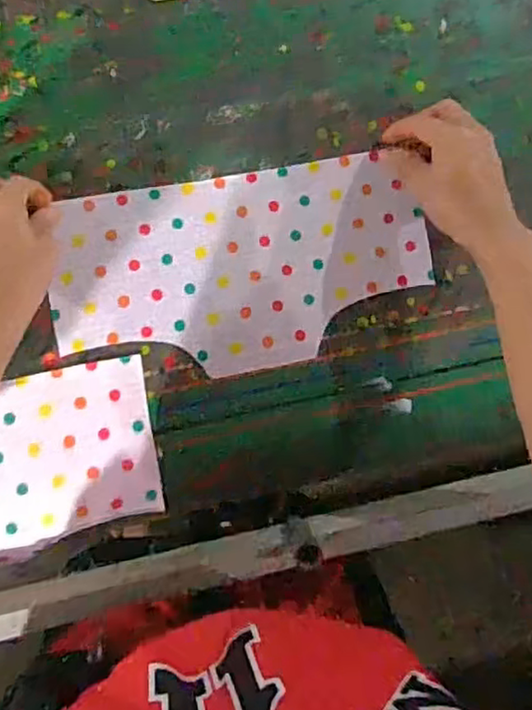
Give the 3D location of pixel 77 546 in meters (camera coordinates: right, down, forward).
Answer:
(-0.155, 0.150, 0.552)

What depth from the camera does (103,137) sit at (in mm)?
537

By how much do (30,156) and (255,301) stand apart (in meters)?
0.23

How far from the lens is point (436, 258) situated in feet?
1.92

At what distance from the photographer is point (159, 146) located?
54.3 cm

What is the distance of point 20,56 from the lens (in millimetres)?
521

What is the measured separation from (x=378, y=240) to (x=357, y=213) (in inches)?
1.19

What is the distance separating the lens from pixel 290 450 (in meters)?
0.57

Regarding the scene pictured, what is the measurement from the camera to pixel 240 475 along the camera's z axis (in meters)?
0.56

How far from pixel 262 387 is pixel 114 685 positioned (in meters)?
0.24

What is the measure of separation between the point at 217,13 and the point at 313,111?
123 mm

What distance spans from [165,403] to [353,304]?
182mm

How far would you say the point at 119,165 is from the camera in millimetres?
540

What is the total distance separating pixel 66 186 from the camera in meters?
0.53

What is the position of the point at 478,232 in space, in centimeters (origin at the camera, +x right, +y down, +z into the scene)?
(16.2, -9.8, 50.0)

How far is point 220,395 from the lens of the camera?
557 millimetres

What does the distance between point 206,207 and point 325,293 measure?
0.13 meters

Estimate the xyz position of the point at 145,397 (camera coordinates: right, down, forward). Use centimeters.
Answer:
(-10.1, 3.0, 54.3)
